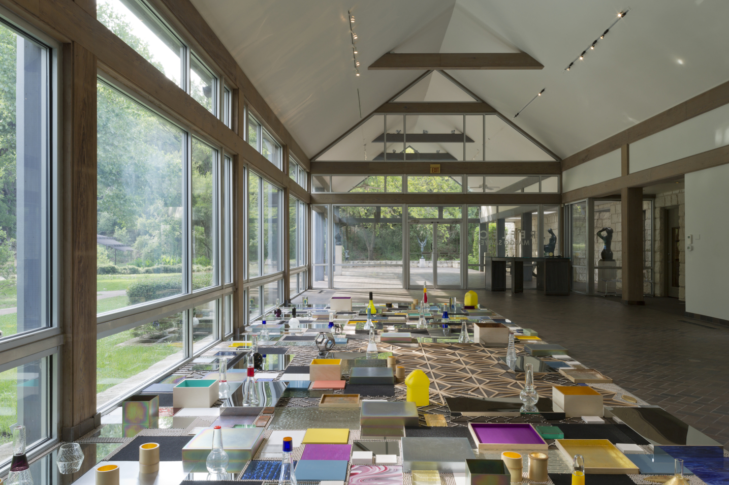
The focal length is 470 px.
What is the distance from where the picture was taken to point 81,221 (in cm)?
279

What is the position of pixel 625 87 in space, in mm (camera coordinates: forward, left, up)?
(8528, -4662, 2766)

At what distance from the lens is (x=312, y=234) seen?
12.9 metres

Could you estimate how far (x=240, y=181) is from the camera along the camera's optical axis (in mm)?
6141

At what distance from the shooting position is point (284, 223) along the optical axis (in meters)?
9.78

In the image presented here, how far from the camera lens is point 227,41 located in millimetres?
5425

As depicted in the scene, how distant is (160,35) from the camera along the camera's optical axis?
4086 mm

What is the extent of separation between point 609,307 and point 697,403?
6358 millimetres

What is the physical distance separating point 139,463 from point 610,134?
35.8 feet

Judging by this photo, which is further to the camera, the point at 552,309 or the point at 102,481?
the point at 552,309

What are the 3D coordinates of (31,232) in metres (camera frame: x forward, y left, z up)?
(2.57, 1.82, 0.06)

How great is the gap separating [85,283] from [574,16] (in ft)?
26.1

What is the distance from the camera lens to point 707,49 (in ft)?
21.7

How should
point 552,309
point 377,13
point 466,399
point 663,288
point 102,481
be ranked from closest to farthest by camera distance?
point 102,481 → point 466,399 → point 377,13 → point 552,309 → point 663,288

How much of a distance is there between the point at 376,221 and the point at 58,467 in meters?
11.2

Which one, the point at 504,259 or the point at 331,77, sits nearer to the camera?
the point at 331,77

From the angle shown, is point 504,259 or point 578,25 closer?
point 578,25

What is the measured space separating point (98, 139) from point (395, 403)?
2571mm

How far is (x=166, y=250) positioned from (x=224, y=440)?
8.01 ft

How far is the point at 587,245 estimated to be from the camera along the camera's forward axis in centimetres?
1190

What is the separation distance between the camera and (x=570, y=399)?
2.80 meters

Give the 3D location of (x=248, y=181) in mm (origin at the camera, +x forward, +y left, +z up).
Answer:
(6895, 1696, 891)

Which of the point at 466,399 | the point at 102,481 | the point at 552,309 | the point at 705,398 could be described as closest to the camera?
the point at 102,481
